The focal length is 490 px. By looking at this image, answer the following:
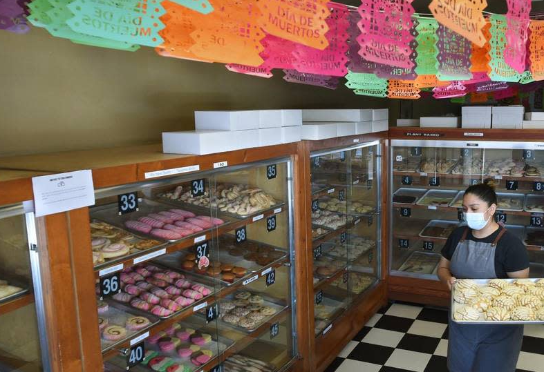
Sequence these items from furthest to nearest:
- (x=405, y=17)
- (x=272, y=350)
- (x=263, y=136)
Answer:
(x=272, y=350)
(x=263, y=136)
(x=405, y=17)

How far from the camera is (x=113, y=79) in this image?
310 centimetres

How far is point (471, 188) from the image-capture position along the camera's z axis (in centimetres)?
282

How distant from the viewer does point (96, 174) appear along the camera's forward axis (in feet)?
6.54

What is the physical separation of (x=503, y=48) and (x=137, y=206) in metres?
2.51

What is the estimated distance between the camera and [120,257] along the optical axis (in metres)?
2.28

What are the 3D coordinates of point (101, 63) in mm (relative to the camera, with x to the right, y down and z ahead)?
(-1037, -751, 3011)

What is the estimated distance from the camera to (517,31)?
2910 mm

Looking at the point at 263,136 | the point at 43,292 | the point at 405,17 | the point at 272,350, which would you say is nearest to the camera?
the point at 43,292

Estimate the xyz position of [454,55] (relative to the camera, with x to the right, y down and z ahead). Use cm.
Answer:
(131, -94, 340)

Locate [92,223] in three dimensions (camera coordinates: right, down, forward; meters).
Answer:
(-0.92, 0.19, 2.56)

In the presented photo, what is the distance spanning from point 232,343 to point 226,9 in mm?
2049

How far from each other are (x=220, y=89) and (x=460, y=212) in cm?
280

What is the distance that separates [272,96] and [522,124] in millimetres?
2482

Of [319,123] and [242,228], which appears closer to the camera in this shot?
[242,228]

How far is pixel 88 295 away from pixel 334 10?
216 cm

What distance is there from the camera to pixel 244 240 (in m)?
3.41

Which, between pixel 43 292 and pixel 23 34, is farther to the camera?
pixel 23 34

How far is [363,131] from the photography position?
4331mm

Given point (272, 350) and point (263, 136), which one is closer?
point (263, 136)

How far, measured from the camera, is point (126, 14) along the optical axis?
139 centimetres

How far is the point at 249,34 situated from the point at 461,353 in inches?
84.1

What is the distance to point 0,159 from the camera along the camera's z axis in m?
2.43
